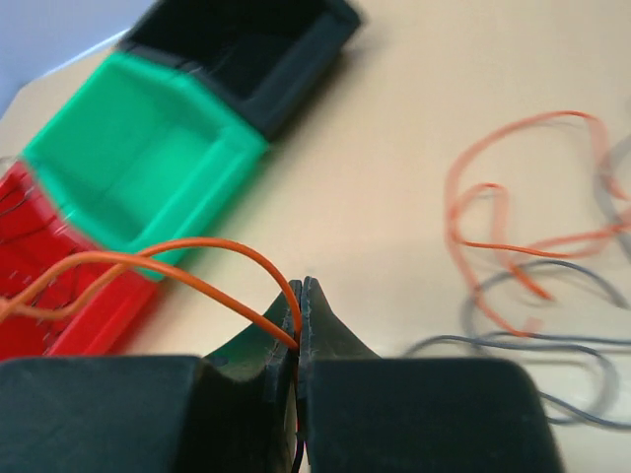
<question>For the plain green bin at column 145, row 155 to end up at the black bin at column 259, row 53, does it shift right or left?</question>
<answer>right</answer>
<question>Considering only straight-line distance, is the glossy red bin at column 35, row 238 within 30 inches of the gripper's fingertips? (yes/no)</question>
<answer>yes</answer>
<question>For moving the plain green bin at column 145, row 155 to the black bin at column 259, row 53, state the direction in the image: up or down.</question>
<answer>up</answer>
